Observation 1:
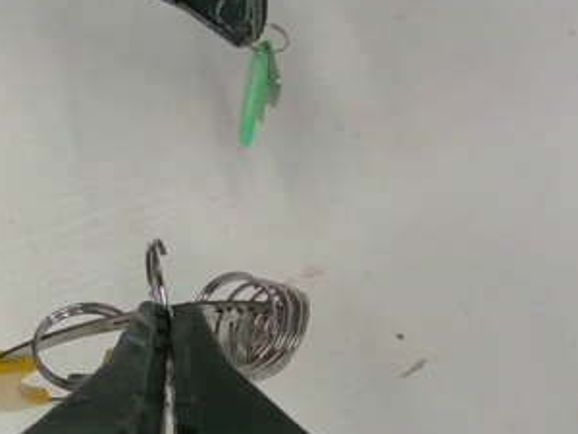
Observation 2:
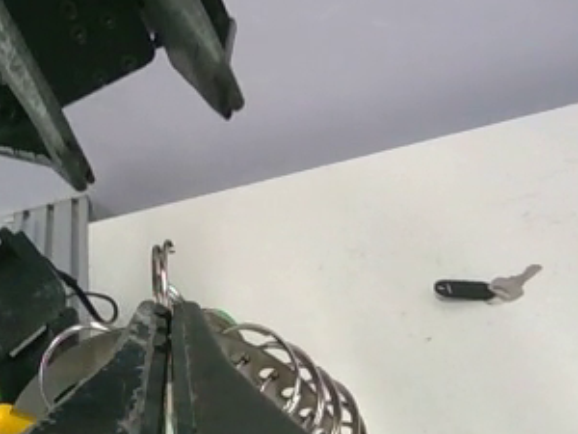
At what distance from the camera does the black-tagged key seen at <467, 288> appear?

637 millimeters.

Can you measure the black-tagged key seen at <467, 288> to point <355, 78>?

318 millimeters.

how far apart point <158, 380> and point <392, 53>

793 millimeters.

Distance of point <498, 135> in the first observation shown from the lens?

427 millimeters.

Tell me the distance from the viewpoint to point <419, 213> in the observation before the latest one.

404 millimeters.

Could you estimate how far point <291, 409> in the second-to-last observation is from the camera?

358 millimeters.

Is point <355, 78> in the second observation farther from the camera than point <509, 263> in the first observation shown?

Yep.

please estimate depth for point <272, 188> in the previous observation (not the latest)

398 millimeters.

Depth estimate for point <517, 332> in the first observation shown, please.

388 millimeters.

